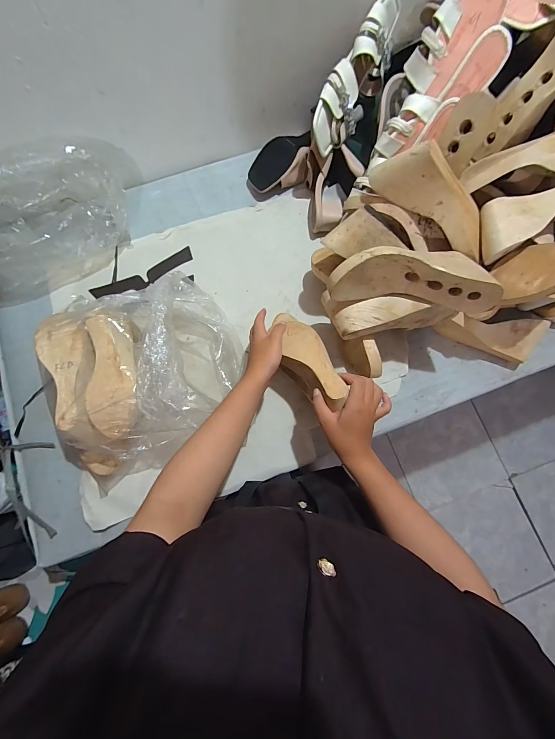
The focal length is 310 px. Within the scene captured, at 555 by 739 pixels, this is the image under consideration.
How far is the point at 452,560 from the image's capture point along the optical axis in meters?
0.339

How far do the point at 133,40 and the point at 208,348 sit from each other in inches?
19.23

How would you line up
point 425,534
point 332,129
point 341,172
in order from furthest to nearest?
point 341,172 > point 332,129 > point 425,534

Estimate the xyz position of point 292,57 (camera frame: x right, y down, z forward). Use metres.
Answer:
(0.028, -0.569, 0.566)

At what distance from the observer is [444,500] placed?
4.214ft

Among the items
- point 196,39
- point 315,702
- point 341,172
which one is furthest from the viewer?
point 341,172

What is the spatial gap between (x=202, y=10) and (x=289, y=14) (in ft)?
0.479

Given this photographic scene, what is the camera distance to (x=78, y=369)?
0.483 meters

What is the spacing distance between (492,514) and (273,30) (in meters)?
1.634

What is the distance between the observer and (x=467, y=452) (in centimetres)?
130.2

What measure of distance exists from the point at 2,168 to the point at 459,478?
5.367ft

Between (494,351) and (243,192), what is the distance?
0.609 m

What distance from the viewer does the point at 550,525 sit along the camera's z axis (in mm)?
1254

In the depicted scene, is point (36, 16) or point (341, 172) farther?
point (341, 172)

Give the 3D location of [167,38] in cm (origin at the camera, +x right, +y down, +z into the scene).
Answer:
(-17.2, -51.6, 48.5)

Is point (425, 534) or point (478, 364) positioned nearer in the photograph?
point (425, 534)

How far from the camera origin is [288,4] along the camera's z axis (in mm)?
497

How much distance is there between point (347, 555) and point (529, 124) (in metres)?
0.687

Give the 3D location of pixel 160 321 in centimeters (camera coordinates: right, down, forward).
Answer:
(-16.8, -6.9, 44.6)

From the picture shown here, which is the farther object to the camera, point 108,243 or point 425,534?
point 108,243

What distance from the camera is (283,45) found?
54.5cm

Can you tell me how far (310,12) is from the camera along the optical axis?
51.6 cm

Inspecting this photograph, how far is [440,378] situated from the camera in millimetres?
601
